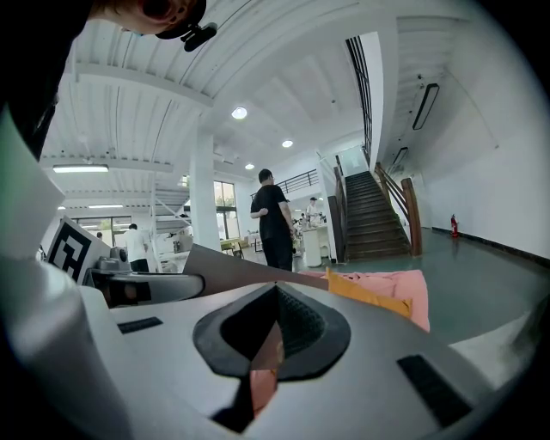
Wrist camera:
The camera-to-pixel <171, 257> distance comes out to 1.23 meters.
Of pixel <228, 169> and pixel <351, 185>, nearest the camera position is pixel <351, 185>.
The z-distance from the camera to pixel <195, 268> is 0.14 meters.
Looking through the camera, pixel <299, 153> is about 7.22 meters away.
